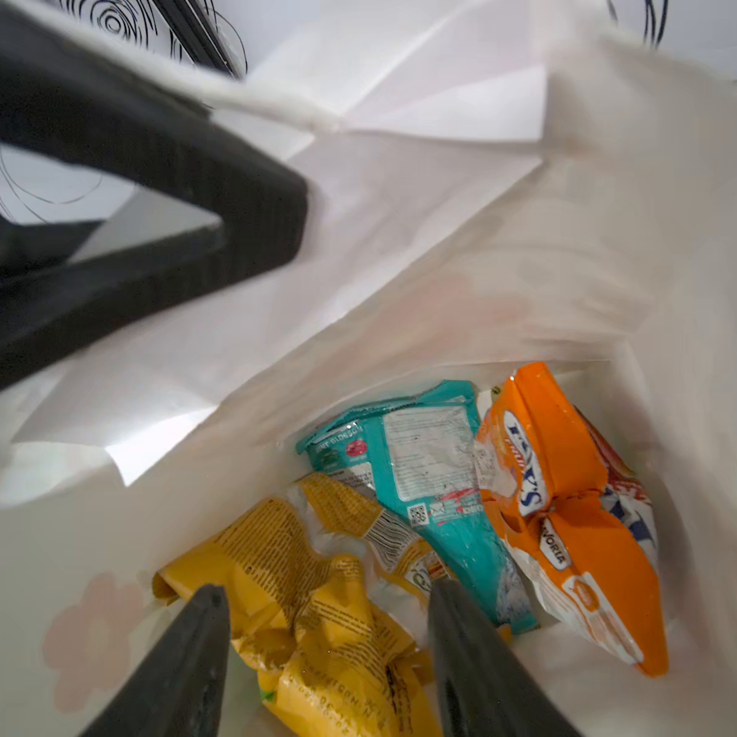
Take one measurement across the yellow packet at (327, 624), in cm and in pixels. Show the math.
True size ≈ 10.9 cm
Edge pixels: (262, 690), (416, 535)
Size in pixels = √((416 − 262)² + (690 − 535)²) = 218 px
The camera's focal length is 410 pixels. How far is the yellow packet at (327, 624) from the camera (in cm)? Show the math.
Distance from the camera = focal length × true size ÷ size in pixels = 410 × 10.9 ÷ 218 = 20.5 cm
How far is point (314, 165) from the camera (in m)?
0.072
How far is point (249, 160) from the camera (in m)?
0.066
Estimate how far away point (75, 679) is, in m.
0.144
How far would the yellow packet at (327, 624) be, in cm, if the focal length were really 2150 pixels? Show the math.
Distance from the camera = focal length × true size ÷ size in pixels = 2150 × 10.9 ÷ 218 = 107.5 cm
